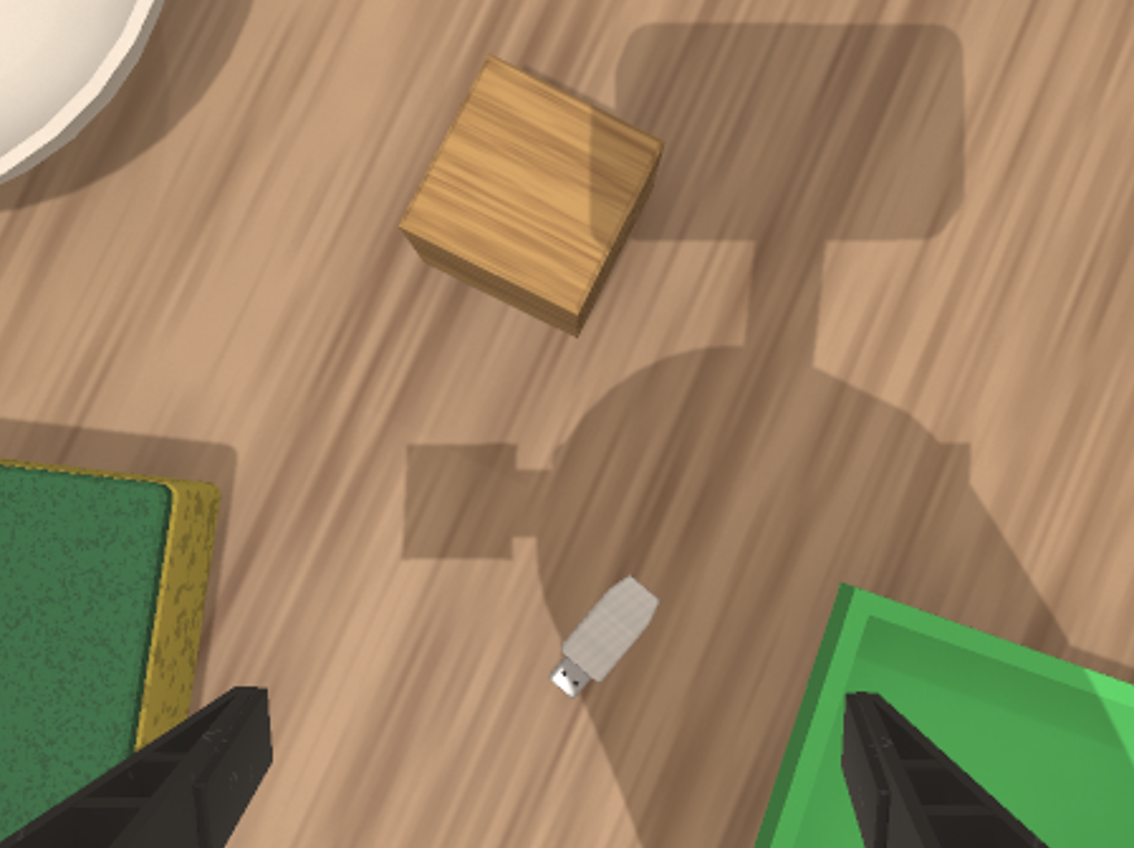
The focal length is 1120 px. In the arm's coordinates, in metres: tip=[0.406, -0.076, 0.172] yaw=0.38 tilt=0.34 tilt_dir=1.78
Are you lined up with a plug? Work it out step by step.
Plug: at (604, 634)
Where the gripper would land: (566, 601)
Offset right in the picture ≈ 0.009 m
Offset up in the picture ≈ -0.007 m
Picture right, in the arm's axes = (cos(yaw), sin(yaw)) = (cos(0.38), sin(0.38)) = (0.929, 0.371)
Picture up, in the arm's axes = (-sin(yaw), cos(yaw)) = (-0.371, 0.929)
Move = offset right × picture right + offset up × picture up = 0.009 × (0.929, 0.371) + (-0.007) × (-0.371, 0.929) = (0.011, -0.003) m
Goal = tip + move = (0.406, -0.076) + (0.011, -0.003) = (0.417, -0.079) m
Distance to move = √(0.011² + (-0.003)²) = 0.011 m
Lined up (within 0.02 m)? 0.011 < 0.02, so yes
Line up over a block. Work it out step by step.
Block: at (531, 195)
Where the gripper would land: (566, 601)
Offset right in the picture ≈ -0.009 m
Offset up in the picture ≈ 0.091 m
Picture right, in the arm's axes = (cos(yaw), sin(yaw)) = (cos(0.38), sin(0.38)) = (0.929, 0.371)
Picture up, in the arm's axes = (-sin(yaw), cos(yaw)) = (-0.371, 0.929)
Move = offset right × picture right + offset up × picture up = -0.009 × (0.929, 0.371) + 0.091 × (-0.371, 0.929) = (-0.042, 0.081) m
Goal = tip + move = (0.406, -0.076) + (-0.042, 0.081) = (0.364, 0.005) m
Distance to move = √((-0.042)² + 0.081²) = 0.091 m
Lined up already (within 0.02 m)? 0.091 ≥ 0.02, so no
